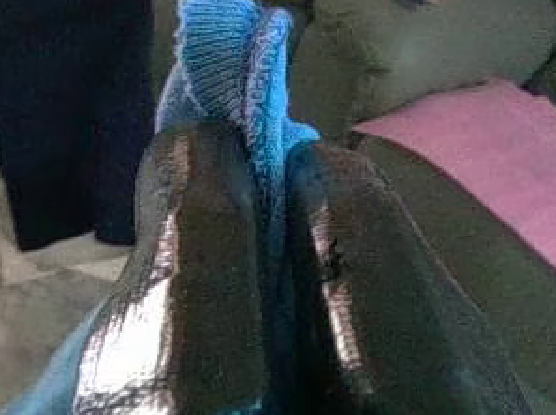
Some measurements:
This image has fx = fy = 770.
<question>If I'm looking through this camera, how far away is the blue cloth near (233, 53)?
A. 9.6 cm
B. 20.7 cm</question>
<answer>A</answer>
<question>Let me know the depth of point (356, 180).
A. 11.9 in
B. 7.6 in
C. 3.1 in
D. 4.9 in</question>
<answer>C</answer>
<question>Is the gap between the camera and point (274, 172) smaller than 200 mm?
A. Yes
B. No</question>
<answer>A</answer>
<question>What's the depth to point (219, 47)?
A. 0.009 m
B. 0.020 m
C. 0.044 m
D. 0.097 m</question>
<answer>D</answer>
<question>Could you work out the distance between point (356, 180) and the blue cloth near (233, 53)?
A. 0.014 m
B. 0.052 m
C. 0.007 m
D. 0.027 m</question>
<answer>D</answer>
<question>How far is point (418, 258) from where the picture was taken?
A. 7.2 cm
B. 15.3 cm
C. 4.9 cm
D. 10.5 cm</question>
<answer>A</answer>
